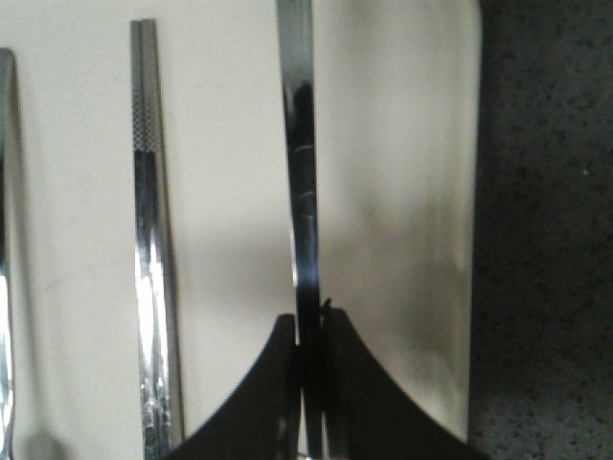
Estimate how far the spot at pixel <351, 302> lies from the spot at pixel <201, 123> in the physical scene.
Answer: Just about 7.3 cm.
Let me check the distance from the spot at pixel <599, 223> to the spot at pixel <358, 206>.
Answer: I get 6.6 cm.
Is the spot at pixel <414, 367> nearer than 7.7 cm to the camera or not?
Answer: no
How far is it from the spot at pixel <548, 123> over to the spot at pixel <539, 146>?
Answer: My estimate is 0.7 cm.
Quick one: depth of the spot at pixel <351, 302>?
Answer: 14.6 cm, roughly.
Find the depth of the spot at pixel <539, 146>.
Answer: The spot at pixel <539, 146> sits about 13.2 cm away.
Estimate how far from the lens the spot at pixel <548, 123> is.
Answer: Roughly 13.1 cm from the viewpoint.
